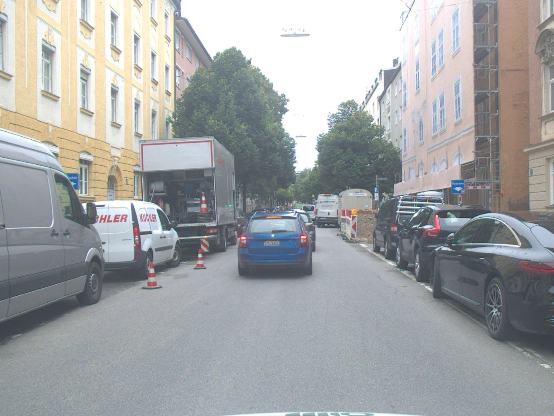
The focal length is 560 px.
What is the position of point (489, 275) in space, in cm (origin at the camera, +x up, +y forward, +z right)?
(-83, 713, 275)

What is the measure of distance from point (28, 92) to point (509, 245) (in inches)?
732

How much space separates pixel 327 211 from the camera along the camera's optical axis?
1822 inches

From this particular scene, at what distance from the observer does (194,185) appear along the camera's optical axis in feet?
70.1

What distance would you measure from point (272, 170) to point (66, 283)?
40.3 metres

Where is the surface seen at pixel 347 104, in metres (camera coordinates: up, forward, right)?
(9.82, 55.30, 7.03)

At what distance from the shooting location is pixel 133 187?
32.6 metres

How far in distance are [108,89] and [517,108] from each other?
66.1 feet

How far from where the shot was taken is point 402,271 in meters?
14.0

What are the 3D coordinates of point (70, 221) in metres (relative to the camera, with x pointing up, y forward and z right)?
(-0.19, 8.68, -3.14)

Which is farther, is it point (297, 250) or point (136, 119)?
point (136, 119)

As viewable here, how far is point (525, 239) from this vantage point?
21.6ft

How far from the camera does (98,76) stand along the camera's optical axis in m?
27.3

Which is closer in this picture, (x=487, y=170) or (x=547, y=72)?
(x=547, y=72)

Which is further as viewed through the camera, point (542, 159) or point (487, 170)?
point (487, 170)

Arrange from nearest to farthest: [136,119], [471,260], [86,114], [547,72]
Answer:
1. [471,260]
2. [547,72]
3. [86,114]
4. [136,119]

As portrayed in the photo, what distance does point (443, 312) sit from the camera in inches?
332

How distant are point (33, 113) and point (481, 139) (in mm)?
20077

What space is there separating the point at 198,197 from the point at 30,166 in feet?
45.7

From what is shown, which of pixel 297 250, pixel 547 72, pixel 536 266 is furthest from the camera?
pixel 547 72

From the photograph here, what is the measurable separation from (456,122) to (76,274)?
960 inches

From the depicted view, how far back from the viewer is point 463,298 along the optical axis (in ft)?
29.6

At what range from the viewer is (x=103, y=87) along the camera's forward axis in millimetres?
27856
